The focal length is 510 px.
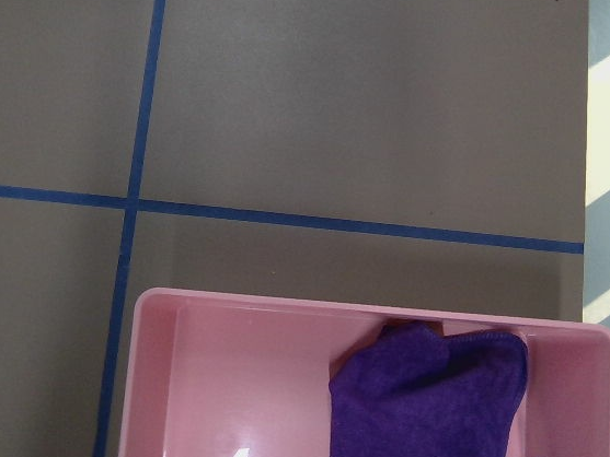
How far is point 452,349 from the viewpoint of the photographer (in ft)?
1.41

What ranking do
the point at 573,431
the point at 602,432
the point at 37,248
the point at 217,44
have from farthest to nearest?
the point at 217,44 → the point at 37,248 → the point at 573,431 → the point at 602,432

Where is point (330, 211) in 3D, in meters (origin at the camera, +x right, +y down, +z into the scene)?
(0.022, -0.015, 0.449)

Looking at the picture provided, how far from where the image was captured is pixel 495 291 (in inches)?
17.71

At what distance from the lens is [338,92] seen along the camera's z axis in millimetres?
464

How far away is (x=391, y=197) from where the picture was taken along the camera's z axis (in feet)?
1.49

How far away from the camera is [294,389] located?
424mm

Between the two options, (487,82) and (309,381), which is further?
(487,82)

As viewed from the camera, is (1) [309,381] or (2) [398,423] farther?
(1) [309,381]

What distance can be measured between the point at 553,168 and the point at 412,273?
0.17m

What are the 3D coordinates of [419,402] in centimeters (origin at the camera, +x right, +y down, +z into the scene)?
(9.0, 13.6, 39.5)

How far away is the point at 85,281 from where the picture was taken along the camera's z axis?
0.43m

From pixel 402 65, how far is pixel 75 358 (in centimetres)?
38.7

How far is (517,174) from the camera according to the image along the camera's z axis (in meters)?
0.47

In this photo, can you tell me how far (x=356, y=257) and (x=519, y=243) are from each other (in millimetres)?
148

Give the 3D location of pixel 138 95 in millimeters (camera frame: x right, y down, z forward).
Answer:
(-148, -118, 450)

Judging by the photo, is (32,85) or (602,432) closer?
(602,432)

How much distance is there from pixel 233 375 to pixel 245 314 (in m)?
0.05

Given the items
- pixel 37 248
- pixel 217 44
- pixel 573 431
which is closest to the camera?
pixel 573 431

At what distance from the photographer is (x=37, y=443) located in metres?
0.41

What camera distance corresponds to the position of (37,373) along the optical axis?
0.41 meters

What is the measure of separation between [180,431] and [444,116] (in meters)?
0.36

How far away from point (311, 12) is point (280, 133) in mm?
120
